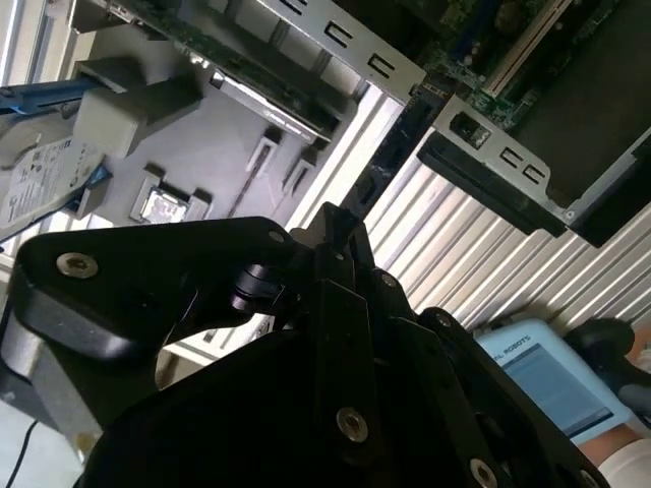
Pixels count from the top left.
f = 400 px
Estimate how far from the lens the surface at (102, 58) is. 309 mm
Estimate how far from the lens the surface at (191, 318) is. 94 mm
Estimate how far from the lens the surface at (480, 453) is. 66 mm
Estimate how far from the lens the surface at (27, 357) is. 67 mm
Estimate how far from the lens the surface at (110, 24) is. 242 mm
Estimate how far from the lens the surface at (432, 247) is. 403 mm
